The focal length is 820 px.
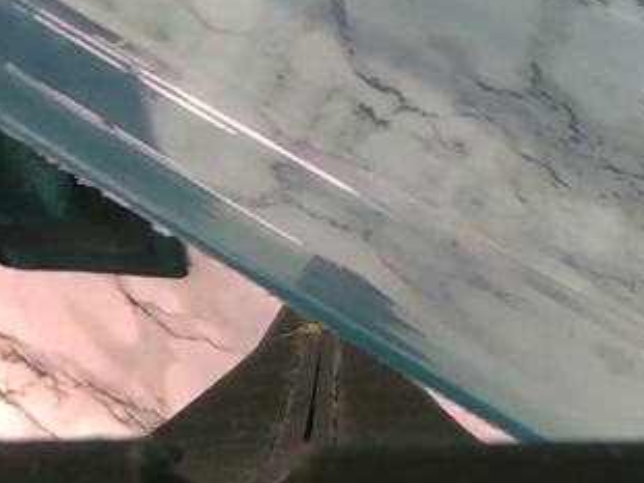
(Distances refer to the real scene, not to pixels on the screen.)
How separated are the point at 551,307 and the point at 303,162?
0.058 meters

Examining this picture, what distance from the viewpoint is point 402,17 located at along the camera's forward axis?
0.146 metres

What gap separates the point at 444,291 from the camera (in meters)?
0.168

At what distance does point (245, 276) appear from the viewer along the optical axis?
17.7 centimetres

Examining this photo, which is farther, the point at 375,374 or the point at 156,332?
the point at 156,332

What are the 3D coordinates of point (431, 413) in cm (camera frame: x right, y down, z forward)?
(1.2, 1.8, 8.7)

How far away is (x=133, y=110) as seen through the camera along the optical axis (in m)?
0.181

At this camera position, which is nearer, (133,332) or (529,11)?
(529,11)

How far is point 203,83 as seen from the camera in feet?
0.559

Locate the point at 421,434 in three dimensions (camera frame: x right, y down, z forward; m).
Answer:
(0.010, 0.019, 0.080)

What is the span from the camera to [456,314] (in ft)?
0.555

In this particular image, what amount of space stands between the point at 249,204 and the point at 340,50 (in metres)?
0.043

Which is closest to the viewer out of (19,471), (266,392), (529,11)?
(19,471)

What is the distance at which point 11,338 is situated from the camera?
0.238 m

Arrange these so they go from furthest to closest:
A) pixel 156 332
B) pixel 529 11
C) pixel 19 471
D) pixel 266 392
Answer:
pixel 156 332 → pixel 529 11 → pixel 266 392 → pixel 19 471

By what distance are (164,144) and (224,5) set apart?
0.121ft

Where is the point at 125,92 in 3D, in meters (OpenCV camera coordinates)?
(-0.043, -0.033, 0.180)

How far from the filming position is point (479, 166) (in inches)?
5.99

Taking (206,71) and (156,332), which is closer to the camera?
(206,71)

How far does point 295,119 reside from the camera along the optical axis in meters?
0.165

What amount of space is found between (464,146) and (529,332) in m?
0.041

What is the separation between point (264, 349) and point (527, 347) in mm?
74
